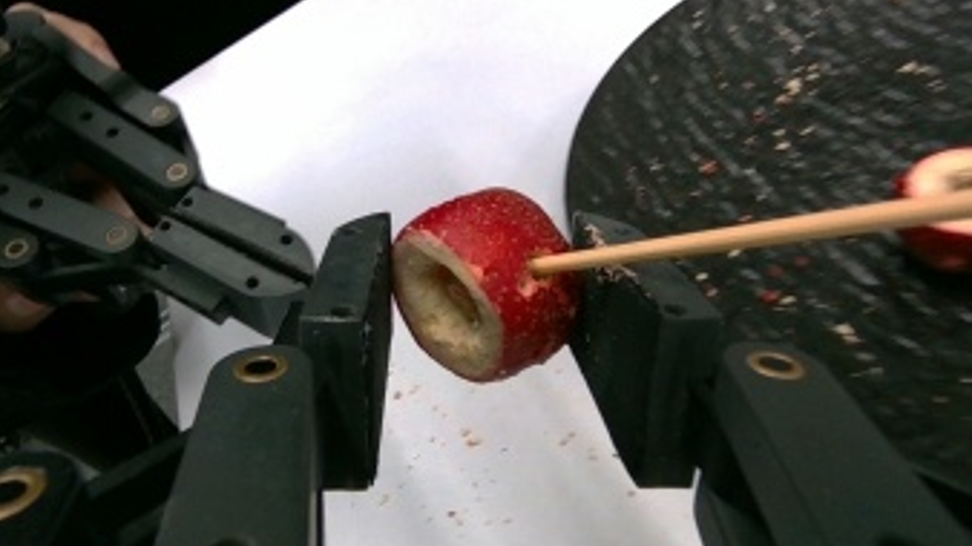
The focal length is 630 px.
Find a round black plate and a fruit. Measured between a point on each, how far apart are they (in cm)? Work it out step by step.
Round black plate: pixel (852, 58), depth ~ 19.7 cm
Fruit: pixel (487, 314), depth ~ 8.6 cm
Difference in the image plane ~ 14.1 cm
Depth difference = 19.7 - 8.6 = 11.1 cm
Distance = sqrt(difference in the image plane**2 + depth difference**2) = sqrt(14.1**2 + 11.1**2) = 17.9 cm
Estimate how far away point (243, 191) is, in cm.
33.8
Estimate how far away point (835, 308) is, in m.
0.149
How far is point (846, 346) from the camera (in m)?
0.141
